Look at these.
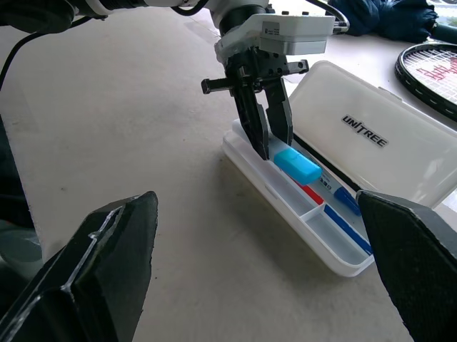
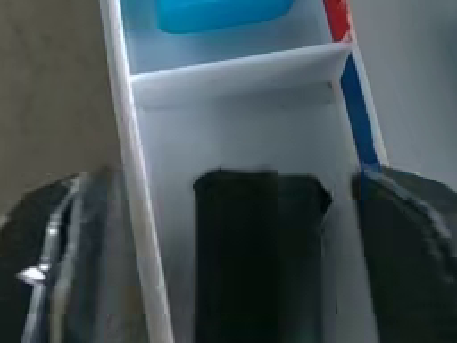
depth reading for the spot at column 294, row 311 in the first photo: 21 cm
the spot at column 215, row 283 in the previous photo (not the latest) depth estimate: 22 cm
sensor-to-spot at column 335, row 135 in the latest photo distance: 12 cm
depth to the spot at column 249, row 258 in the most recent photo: 10 cm
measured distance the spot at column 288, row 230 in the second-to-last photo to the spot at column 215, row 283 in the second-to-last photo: 8 cm
